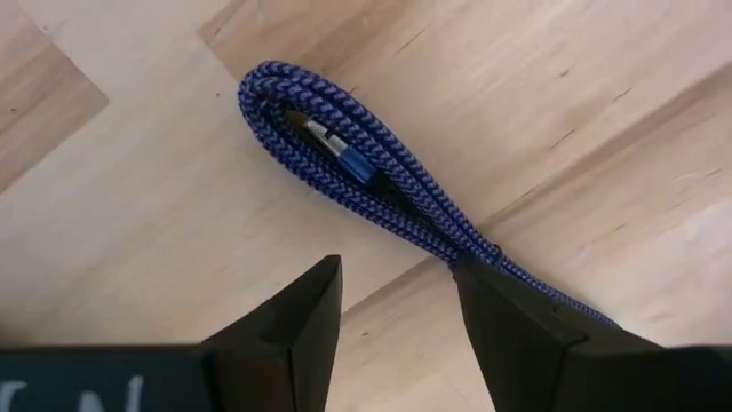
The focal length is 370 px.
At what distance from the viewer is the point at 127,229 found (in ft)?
0.333

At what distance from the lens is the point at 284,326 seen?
6.4 centimetres

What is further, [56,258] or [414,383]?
[414,383]

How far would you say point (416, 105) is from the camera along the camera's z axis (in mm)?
100

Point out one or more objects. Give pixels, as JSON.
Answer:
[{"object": "dark blue braided USB cable", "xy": [342, 155]}]

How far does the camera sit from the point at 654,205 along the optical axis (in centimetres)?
12.4

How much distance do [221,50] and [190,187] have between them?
0.036m

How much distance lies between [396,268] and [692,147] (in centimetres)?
10.2

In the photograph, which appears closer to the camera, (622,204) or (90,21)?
(90,21)

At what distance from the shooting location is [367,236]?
11.3 cm

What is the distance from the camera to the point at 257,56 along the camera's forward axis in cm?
9.0

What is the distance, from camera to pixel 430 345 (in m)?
0.134

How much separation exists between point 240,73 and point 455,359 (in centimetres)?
12.0

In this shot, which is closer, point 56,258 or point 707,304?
point 56,258

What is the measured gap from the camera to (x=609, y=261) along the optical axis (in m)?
0.130

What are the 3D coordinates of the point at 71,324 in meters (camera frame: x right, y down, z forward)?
(-0.090, 0.035, 0.110)

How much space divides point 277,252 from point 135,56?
6.1 centimetres

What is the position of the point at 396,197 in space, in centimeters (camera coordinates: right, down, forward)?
(0.8, -0.3, 10.5)
